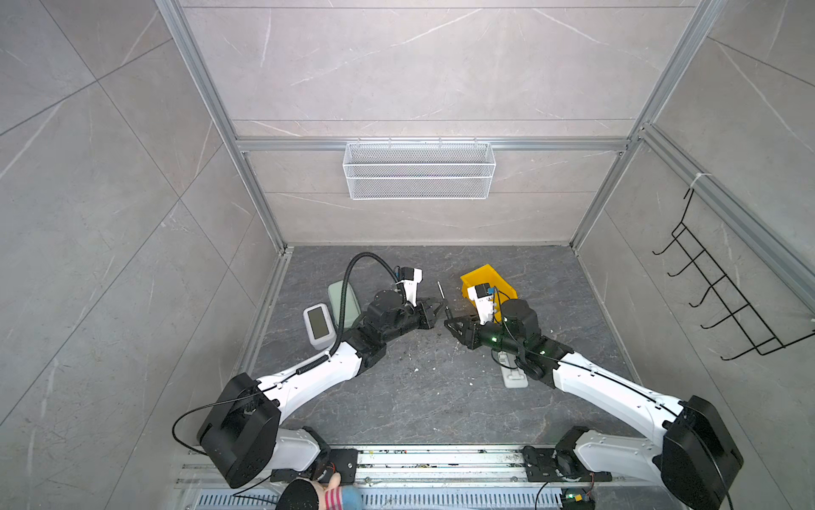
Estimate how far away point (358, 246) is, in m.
1.227
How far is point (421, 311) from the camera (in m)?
0.686
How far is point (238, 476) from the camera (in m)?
0.418
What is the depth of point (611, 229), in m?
1.060
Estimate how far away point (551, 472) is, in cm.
73.8
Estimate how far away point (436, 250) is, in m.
1.223
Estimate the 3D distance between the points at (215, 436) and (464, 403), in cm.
60.2
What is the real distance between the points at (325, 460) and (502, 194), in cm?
94.2
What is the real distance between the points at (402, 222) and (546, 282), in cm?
57.8
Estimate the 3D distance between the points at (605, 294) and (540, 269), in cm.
24.1
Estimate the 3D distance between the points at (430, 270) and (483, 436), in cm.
56.8
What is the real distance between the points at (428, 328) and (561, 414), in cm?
47.1
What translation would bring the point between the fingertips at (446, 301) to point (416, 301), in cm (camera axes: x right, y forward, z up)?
-7.6, -7.4, 0.6
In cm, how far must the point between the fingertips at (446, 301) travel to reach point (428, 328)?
11.3
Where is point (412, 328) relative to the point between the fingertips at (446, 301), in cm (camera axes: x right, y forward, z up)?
-8.4, -7.9, -5.3
